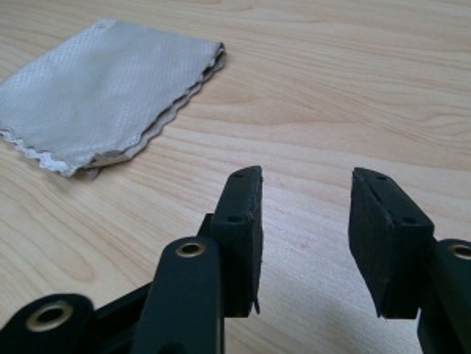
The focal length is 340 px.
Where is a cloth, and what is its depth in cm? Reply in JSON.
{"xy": [95, 94], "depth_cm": 22.2}
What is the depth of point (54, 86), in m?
0.232
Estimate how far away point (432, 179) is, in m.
0.160
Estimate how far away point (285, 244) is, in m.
0.146
